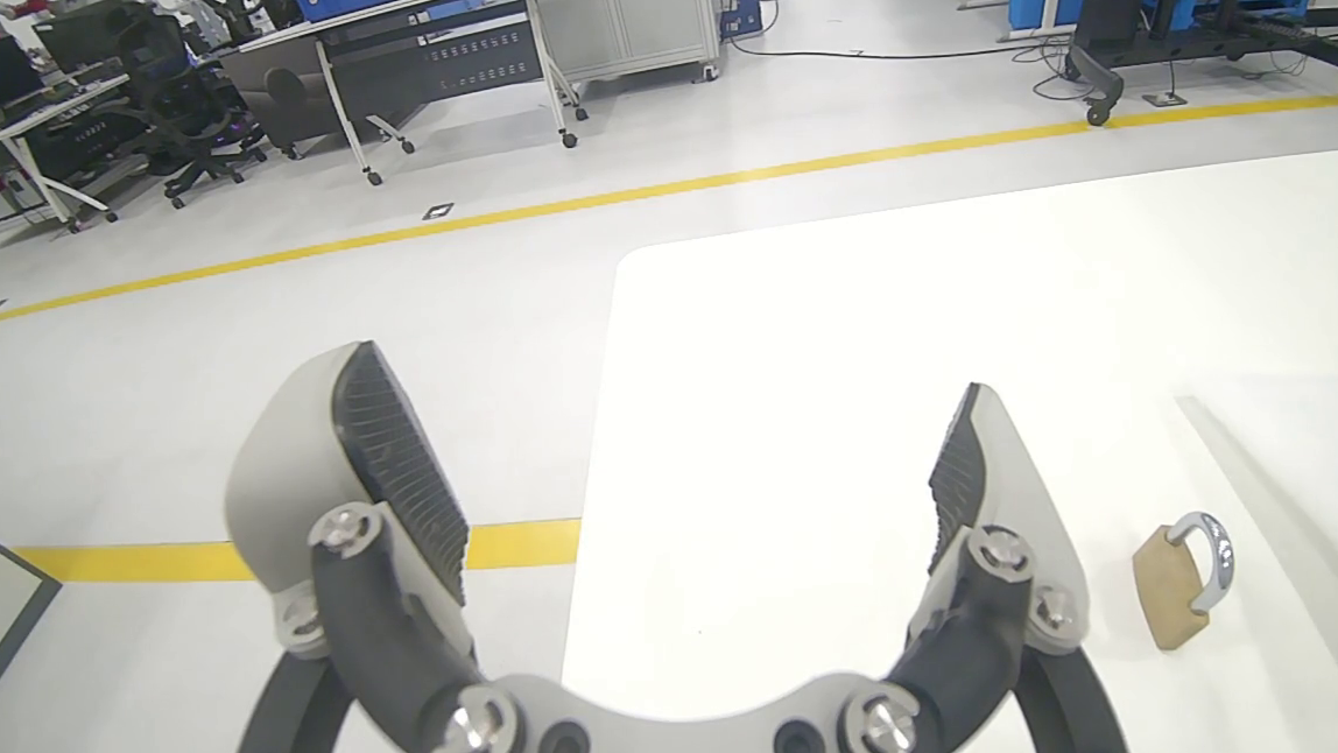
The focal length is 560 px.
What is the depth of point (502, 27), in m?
2.450
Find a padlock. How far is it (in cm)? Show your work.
Pixel: (1180, 581)
Opposite edges: (1170, 525), (1204, 627)
Size in the image = sqrt((1204 - 1170)^2 + (627 - 525)^2) = 108 px
Real size ≈ 4.2 cm
Distance from the camera = focal length * real size / size in the image = 560 * 4.2 / 108 = 21.8 cm
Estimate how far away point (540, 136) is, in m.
2.765
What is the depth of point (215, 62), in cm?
319.9
